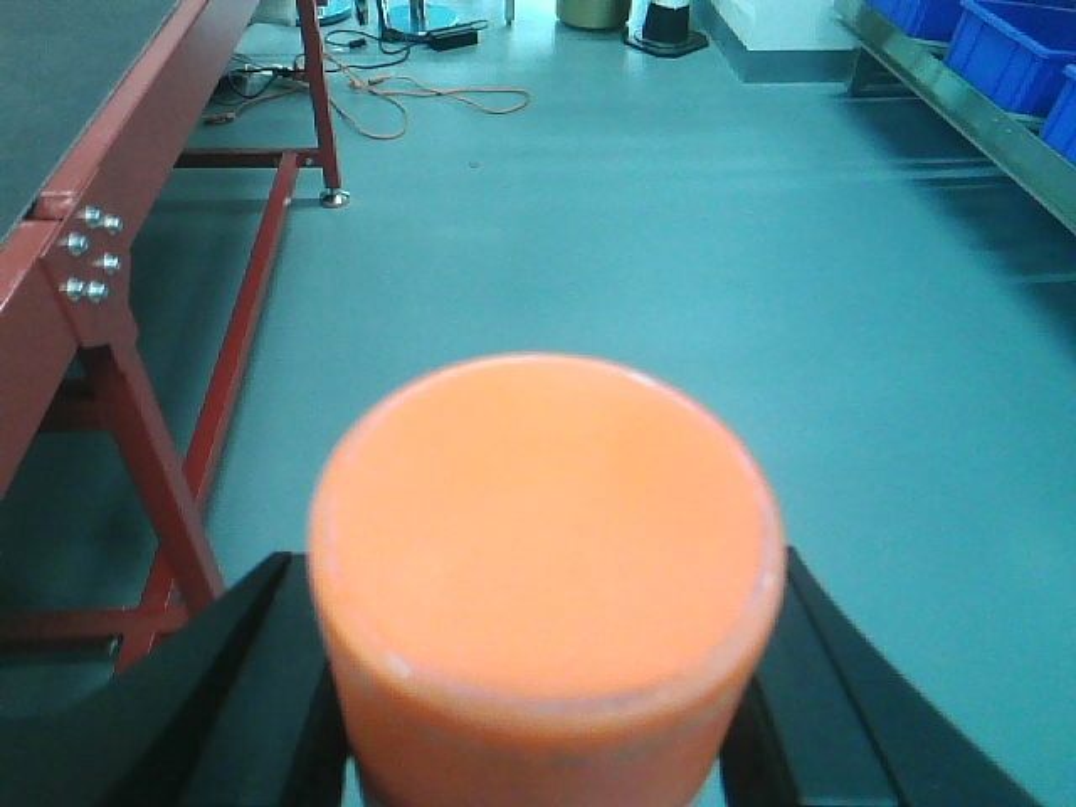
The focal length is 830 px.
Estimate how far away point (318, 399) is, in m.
1.59
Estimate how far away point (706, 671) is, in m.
0.08
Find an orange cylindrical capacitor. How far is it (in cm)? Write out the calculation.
Position in the image: (548, 523)
Endpoints: (310, 580), (784, 580)
Size in the image = 784 − 310 = 474 px
Real size ≈ 4.9 cm
Depth = focal length × real size / size in the image = 830 × 4.9 / 474 = 8.6 cm
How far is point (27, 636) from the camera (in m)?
1.08
